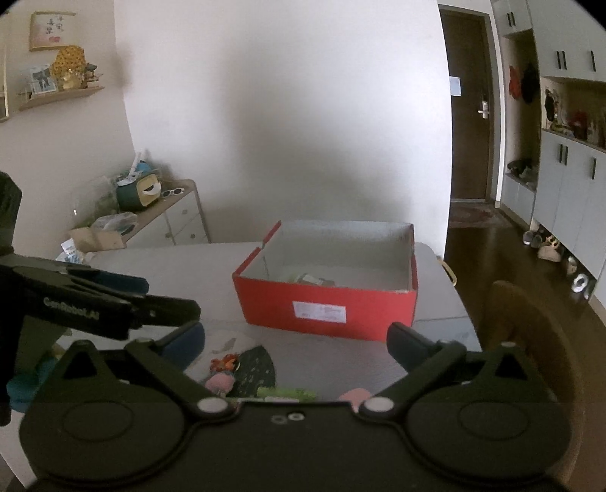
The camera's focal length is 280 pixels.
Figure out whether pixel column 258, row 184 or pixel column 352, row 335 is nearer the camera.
Closer: pixel column 352, row 335

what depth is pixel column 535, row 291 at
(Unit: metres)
Somewhere near 1.37 m.

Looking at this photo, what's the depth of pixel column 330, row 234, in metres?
Looks like 0.58 m.

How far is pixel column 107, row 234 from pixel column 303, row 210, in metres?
Straight line: 0.91 m.

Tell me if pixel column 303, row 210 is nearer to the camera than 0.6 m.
no

